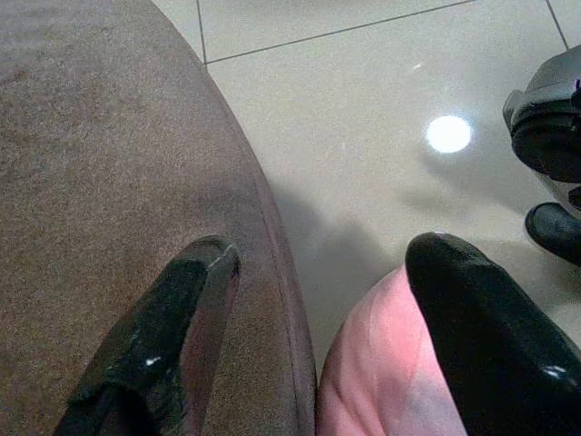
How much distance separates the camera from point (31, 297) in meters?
0.143

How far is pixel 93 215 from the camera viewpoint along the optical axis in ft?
0.517

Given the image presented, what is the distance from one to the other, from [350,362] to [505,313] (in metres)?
0.168

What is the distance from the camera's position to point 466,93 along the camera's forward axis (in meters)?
0.582

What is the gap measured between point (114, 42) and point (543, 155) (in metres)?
0.323

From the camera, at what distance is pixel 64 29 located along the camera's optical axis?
19.7cm

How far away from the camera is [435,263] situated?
8.8 centimetres

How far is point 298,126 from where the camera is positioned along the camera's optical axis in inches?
23.80

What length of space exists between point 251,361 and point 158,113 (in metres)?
0.127

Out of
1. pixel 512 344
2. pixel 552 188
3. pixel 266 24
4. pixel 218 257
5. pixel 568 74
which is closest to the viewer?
pixel 512 344

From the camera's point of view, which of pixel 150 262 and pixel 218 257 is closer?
pixel 218 257

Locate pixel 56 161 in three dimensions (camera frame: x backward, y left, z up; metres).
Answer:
(-0.165, 0.105, 0.027)

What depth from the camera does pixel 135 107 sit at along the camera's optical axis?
0.600ft

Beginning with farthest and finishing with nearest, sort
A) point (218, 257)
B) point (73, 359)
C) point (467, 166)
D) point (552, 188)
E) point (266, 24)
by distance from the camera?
point (266, 24) → point (467, 166) → point (552, 188) → point (73, 359) → point (218, 257)

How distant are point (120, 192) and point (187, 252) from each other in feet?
0.316

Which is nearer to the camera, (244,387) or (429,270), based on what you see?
(429,270)

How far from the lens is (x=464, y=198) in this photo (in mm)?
545

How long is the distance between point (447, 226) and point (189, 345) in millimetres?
536

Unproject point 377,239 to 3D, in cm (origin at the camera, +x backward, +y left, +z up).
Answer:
(-55.0, -12.7, -2.8)

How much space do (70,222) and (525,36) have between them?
70.9 cm

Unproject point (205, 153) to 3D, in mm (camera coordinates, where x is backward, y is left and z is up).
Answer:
(-188, 44, 34)

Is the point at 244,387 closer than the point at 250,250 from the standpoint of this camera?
Yes

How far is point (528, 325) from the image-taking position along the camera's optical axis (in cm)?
6.2
